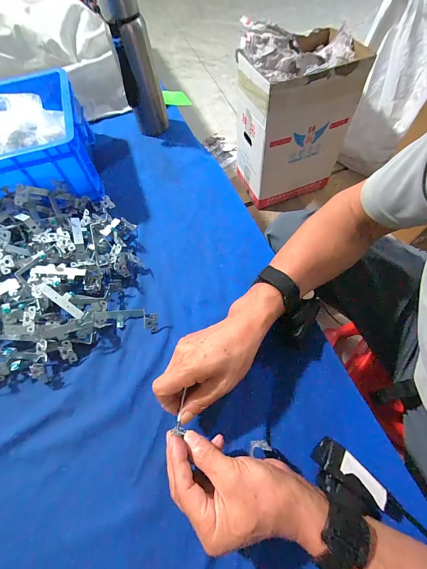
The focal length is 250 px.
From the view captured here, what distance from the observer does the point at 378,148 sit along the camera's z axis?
120.5 cm

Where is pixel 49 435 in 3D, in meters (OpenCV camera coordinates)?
(-0.206, 0.190, 0.317)

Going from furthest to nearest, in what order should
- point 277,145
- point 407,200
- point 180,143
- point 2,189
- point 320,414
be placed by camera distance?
point 277,145, point 180,143, point 2,189, point 320,414, point 407,200

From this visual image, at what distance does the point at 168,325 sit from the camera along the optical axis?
0.372 m

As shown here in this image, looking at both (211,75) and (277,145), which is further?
(211,75)

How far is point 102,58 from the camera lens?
587 millimetres

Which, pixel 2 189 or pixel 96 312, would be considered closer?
pixel 96 312

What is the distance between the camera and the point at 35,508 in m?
0.284

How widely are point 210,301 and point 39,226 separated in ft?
1.020

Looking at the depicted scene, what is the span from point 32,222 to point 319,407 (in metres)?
0.509

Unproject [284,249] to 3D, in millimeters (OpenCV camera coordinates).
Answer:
(96, -48, 343)

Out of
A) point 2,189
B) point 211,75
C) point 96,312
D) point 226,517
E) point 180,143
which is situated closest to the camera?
point 226,517

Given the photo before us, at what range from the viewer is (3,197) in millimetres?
425

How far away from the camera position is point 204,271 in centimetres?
41.0

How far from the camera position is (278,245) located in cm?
42.4

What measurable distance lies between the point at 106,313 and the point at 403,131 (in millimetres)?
1469

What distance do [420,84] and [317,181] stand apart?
506 mm

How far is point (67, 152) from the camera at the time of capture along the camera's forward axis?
404mm

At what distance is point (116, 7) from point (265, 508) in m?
0.715

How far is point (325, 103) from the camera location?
91.7 cm

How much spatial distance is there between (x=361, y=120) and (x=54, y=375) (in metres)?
1.533

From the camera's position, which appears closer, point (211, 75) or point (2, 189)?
point (2, 189)

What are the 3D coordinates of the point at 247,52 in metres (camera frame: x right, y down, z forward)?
(0.126, -0.867, 0.939)
